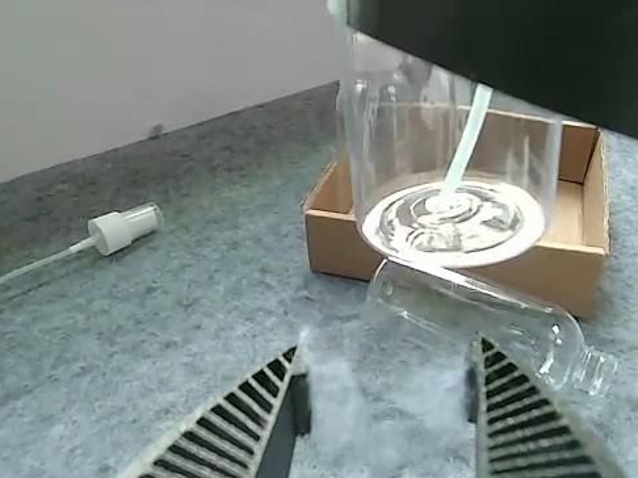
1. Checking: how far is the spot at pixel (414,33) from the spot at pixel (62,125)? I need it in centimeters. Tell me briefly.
42.9 centimeters
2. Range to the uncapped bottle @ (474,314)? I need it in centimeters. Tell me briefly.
Somewhere near 29.2 centimeters.
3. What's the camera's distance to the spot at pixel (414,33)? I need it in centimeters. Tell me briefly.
Its depth is about 8.4 centimeters.
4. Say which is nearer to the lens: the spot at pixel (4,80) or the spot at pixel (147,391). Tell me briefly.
Looks like the spot at pixel (147,391).
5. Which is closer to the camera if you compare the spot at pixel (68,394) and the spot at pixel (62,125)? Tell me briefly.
The spot at pixel (68,394) is in front.
